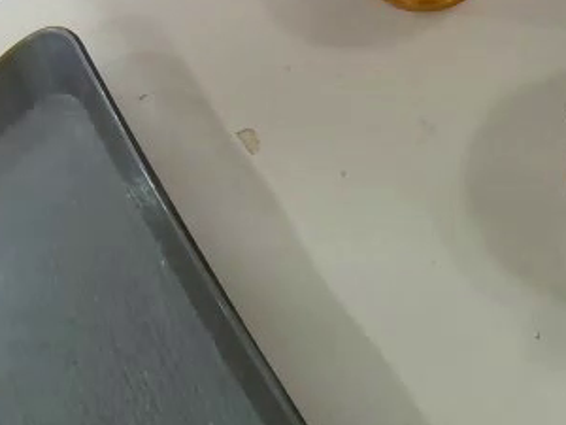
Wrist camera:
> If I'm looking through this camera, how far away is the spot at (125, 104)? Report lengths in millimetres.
310 mm
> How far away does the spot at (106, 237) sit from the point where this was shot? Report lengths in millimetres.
291 mm
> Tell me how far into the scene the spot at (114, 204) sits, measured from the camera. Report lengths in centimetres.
29.5 cm
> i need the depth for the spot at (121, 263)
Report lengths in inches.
11.2 in
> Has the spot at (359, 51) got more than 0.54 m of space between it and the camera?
no
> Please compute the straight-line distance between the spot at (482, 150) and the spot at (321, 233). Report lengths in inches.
2.8 in
